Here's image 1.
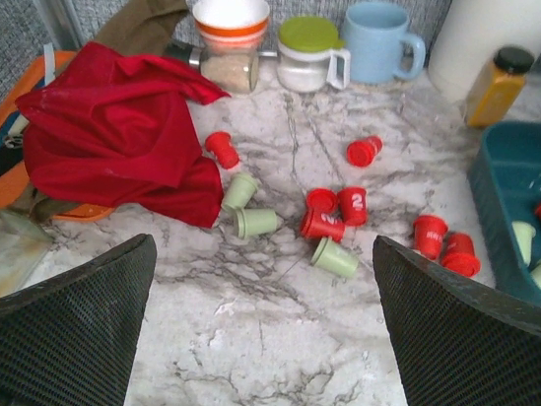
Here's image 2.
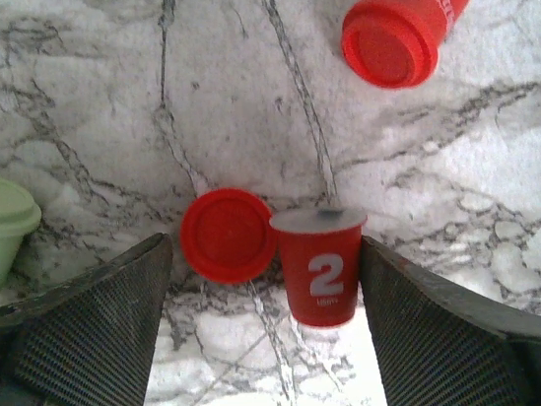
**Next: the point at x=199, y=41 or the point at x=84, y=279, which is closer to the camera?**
The point at x=199, y=41 and the point at x=84, y=279 differ in depth, and the closer of them is the point at x=84, y=279.

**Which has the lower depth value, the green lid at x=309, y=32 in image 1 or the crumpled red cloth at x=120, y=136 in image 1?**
Comparing how far the green lid at x=309, y=32 in image 1 and the crumpled red cloth at x=120, y=136 in image 1 are from the camera, the nearer is the crumpled red cloth.

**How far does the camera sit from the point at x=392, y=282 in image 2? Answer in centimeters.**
Seen from the camera, the point at x=392, y=282 in image 2 lies at a depth of 10.8 cm.

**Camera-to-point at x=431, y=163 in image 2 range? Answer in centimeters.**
The z-distance from the camera to the point at x=431, y=163 in image 2 is 15.7 cm.

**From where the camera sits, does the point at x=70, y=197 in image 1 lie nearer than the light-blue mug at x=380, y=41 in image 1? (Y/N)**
Y.

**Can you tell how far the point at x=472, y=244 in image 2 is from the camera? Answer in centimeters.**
Relative to the camera, the point at x=472, y=244 in image 2 sits at a depth of 16.1 cm.

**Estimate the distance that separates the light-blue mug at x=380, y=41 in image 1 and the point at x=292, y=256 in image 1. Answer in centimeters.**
The light-blue mug at x=380, y=41 in image 1 and the point at x=292, y=256 in image 1 sit about 32.7 cm from each other.

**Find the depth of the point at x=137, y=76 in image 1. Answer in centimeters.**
The estimated depth of the point at x=137, y=76 in image 1 from the camera is 48.9 cm.

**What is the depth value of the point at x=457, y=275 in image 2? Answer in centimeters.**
Along the camera's viewing axis, the point at x=457, y=275 in image 2 is 16.1 cm out.

